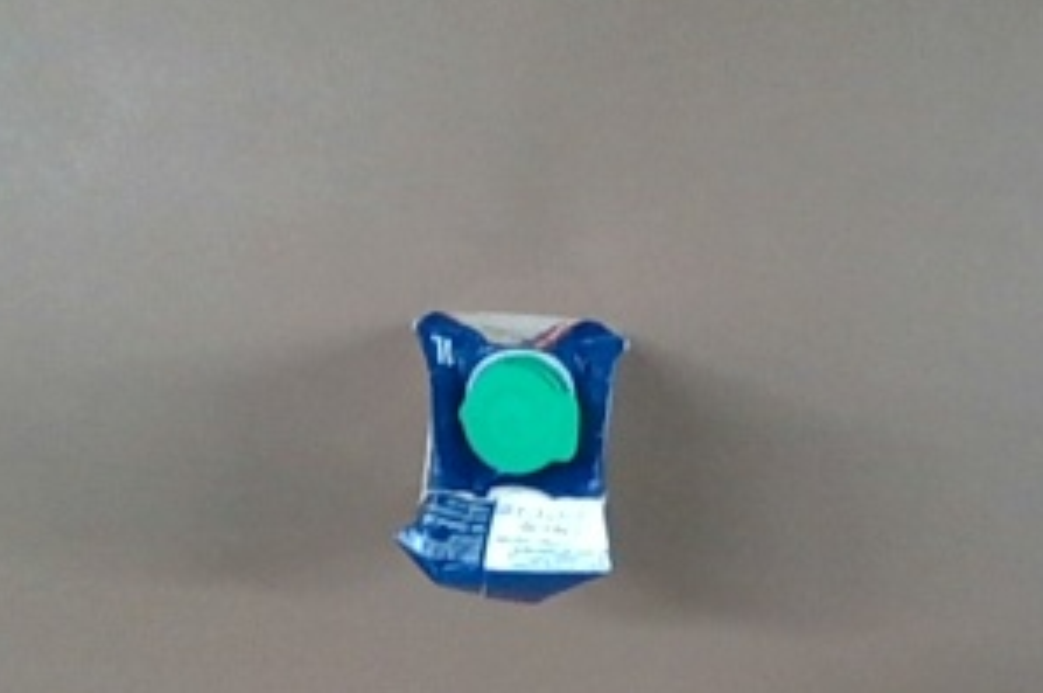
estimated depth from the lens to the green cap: 37 centimeters.
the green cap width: 3 centimeters.
